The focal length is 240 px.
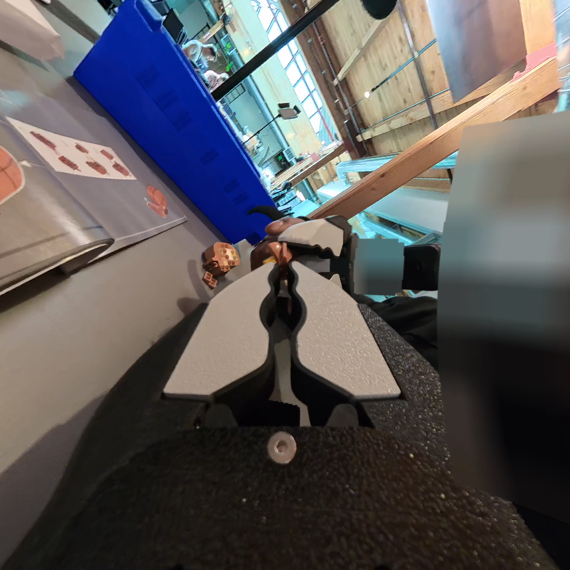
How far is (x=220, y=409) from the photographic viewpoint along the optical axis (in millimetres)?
59

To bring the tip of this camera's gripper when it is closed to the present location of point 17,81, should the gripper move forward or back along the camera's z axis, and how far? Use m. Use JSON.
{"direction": "forward", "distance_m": 0.028}

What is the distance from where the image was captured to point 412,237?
4468 millimetres

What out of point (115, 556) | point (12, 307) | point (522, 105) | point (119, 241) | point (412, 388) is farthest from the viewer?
point (522, 105)

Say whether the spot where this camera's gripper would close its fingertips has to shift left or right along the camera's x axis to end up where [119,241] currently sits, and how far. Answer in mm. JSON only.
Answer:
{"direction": "left", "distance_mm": 114}

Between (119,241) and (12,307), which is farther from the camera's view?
(119,241)

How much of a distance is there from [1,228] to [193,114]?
0.897 ft

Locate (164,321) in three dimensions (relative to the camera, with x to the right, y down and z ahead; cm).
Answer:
(-8.8, 2.6, 17.4)

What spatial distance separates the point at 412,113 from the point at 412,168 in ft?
8.57

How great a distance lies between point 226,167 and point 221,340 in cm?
31.6

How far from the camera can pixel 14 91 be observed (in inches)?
6.31

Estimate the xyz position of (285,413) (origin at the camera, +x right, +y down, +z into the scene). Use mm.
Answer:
(1, 133, 248)

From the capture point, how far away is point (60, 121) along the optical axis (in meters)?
0.19

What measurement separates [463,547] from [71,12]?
61.6 centimetres

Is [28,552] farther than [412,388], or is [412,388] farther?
[412,388]

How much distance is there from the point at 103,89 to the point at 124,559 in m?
0.38

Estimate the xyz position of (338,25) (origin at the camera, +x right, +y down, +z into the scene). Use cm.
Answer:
(99.1, -478.9, 442.1)

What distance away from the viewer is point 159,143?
0.30m

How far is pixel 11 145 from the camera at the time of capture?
95 mm

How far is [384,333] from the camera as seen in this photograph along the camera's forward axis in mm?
82

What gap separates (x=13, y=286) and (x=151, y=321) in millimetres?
85

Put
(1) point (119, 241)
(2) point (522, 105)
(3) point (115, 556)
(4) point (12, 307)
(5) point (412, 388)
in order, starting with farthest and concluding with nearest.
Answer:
(2) point (522, 105) > (1) point (119, 241) > (4) point (12, 307) > (5) point (412, 388) > (3) point (115, 556)

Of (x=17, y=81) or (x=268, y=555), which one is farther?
(x=17, y=81)

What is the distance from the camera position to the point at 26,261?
0.272 ft

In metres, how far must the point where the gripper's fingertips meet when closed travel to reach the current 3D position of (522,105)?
2.49

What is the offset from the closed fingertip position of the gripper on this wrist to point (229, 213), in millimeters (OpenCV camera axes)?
(-87, -103, 237)

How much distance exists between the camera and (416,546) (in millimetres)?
38
